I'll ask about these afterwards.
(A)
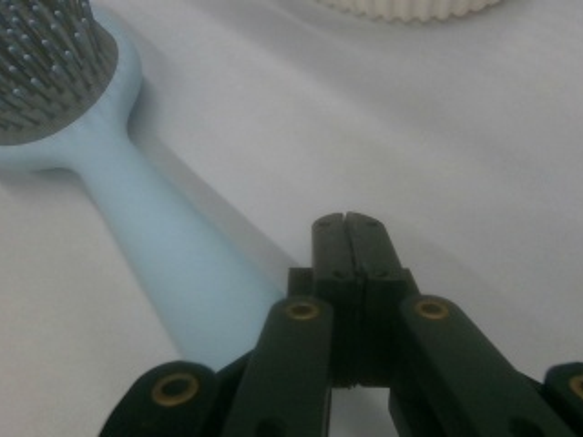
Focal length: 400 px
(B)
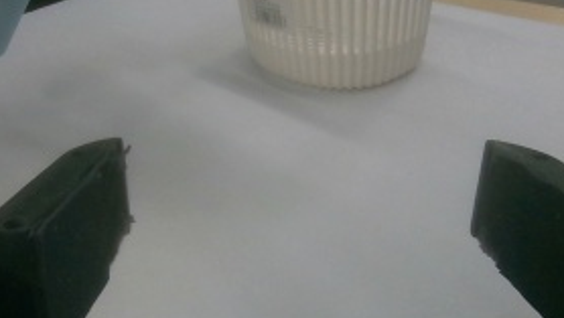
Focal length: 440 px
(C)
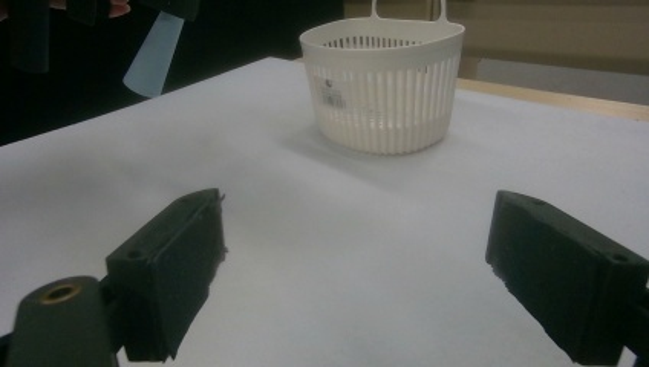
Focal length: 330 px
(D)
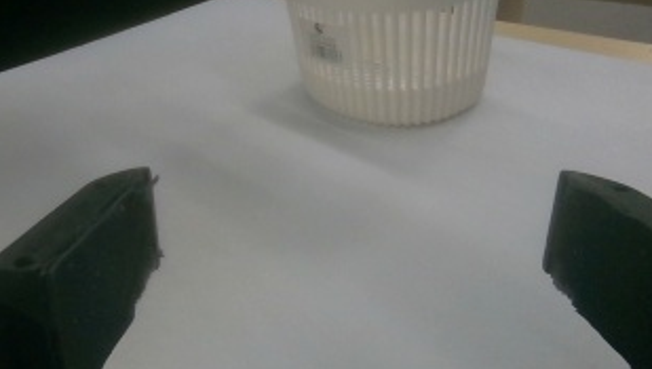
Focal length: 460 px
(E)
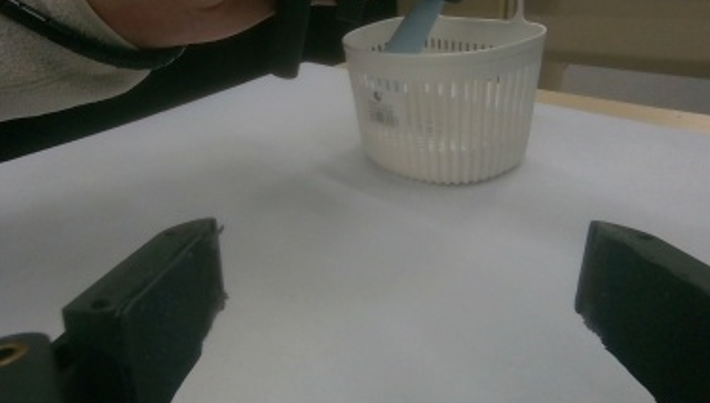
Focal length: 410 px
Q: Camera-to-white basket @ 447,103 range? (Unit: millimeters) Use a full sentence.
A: The depth at the white basket @ 447,103 is 286 mm.
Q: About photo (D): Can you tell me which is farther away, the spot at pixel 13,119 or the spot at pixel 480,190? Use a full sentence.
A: Of the spot at pixel 13,119 and the spot at pixel 480,190, the one farther from the camera is the spot at pixel 13,119.
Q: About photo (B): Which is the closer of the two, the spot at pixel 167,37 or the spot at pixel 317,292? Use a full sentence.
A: Of the spot at pixel 167,37 and the spot at pixel 317,292, the camera is closer to the spot at pixel 317,292.
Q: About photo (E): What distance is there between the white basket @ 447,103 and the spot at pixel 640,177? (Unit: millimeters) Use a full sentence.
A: The 3D distance between the white basket @ 447,103 and the spot at pixel 640,177 comes to 157 mm.
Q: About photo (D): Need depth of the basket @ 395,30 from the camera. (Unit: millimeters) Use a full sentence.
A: The estimated depth of the basket @ 395,30 from the camera is 281 mm.
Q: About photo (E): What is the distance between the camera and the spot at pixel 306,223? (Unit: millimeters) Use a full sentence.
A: The depth at the spot at pixel 306,223 is 300 mm.
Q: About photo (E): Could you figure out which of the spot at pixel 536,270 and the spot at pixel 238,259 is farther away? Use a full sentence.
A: As for the spot at pixel 536,270 and the spot at pixel 238,259, the farther away is the spot at pixel 238,259.
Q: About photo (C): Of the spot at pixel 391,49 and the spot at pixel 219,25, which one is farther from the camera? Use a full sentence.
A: Comparing the spot at pixel 219,25 with the spot at pixel 391,49, the object at greater depth is the spot at pixel 219,25.
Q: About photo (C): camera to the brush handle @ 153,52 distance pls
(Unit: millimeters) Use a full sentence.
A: From where the picture was taken, the brush handle @ 153,52 is about 272 mm away.
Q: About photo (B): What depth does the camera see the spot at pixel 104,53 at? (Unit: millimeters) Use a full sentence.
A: Relative to the camera, the spot at pixel 104,53 sits at a depth of 397 mm.
